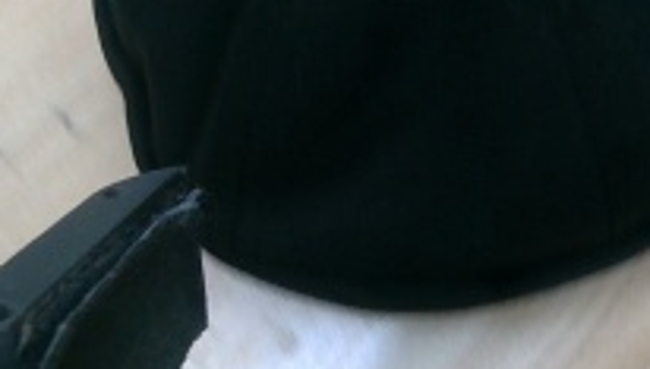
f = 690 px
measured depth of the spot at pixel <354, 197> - 16.4 centimetres
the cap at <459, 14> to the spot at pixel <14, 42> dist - 16.9 centimetres
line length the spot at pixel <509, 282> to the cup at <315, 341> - not visible
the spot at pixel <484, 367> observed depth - 18.3 centimetres
